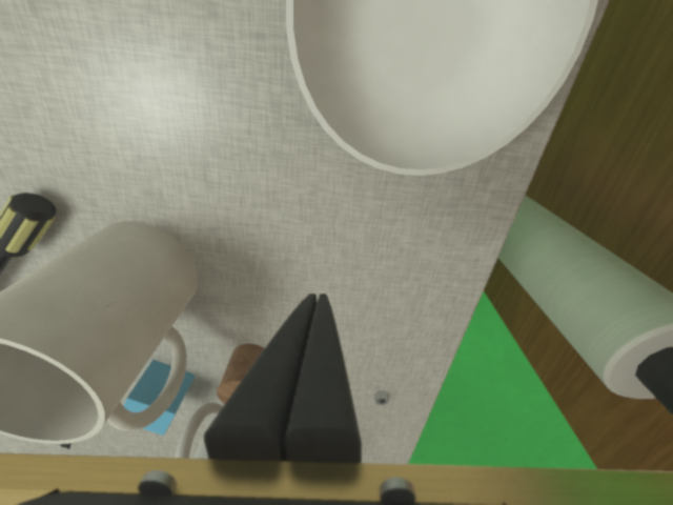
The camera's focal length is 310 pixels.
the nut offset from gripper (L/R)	right: 0.04m
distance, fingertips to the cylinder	0.18m
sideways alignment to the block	left: 0.16m
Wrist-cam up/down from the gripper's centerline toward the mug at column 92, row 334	down
